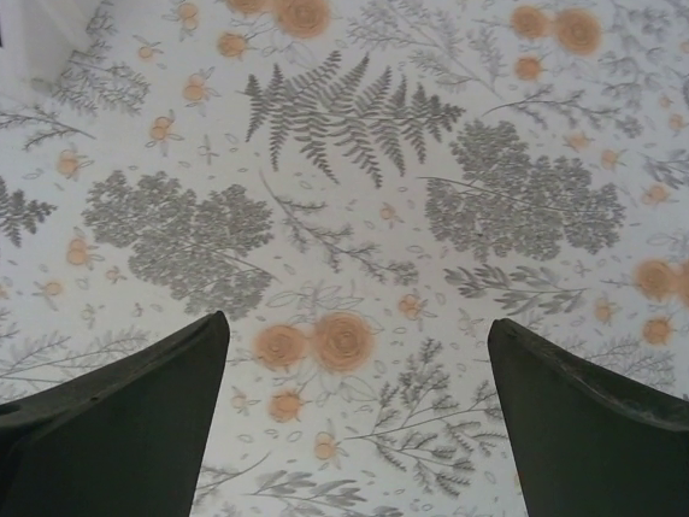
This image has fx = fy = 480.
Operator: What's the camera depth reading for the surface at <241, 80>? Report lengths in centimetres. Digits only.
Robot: 33.5
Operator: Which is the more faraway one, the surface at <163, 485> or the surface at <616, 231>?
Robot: surface at <616, 231>
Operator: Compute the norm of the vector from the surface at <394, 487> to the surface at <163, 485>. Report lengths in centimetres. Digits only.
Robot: 23.7
